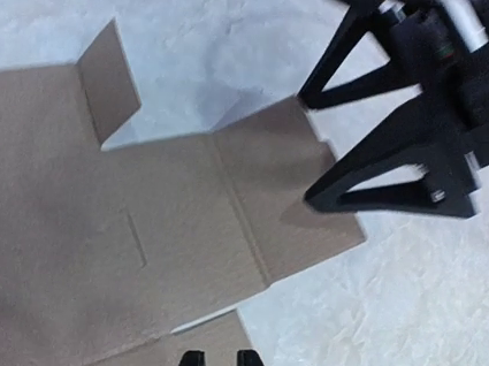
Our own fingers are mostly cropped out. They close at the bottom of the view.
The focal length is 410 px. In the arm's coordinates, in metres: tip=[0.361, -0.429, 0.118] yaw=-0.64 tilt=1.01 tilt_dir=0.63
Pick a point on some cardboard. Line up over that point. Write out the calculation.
Cardboard: at (38, 254)
Where the gripper would land: (120, 362)
Error right in the picture ≈ -0.048 m
Error up in the picture ≈ 0.048 m
Picture right, in the arm's axes = (cos(yaw), sin(yaw)) = (cos(-0.64), sin(-0.64)) = (0.802, -0.597)
Picture up, in the arm's axes = (-sin(yaw), cos(yaw)) = (0.597, 0.802)
Move = error right × picture right + error up × picture up = -0.048 × (0.802, -0.597) + 0.048 × (0.597, 0.802) = (-0.010, 0.067) m
New position = tip + move = (0.361, -0.429) + (-0.010, 0.067) = (0.351, -0.362) m
Distance to move = √((-0.010)² + 0.067²) = 0.068 m
Lined up already (within 0.02 m)? 0.068 ≥ 0.02, so no
